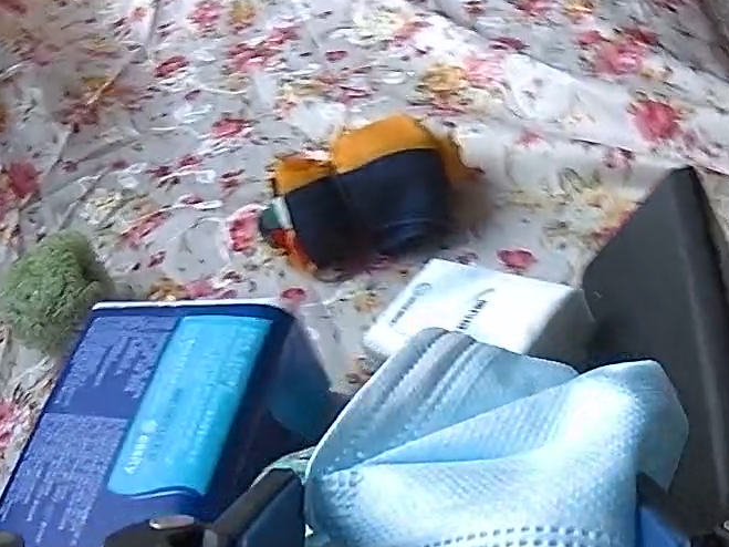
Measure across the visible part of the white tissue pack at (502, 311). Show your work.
Physical span ≈ 7.4 cm
Endpoints: (388, 308), (590, 315)
Span in pixels = sqrt((590 - 388)^2 + (315 - 308)^2) = 202 px
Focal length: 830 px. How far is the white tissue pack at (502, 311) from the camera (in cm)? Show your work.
Depth = focal length * physical span / span in pixels = 830 * 7.4 / 202 = 30.4 cm
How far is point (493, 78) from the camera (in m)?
0.434
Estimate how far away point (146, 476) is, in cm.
23.8
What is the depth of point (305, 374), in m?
0.289
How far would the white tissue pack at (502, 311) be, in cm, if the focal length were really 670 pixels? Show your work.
Depth = focal length * physical span / span in pixels = 670 * 7.4 / 202 = 24.5 cm
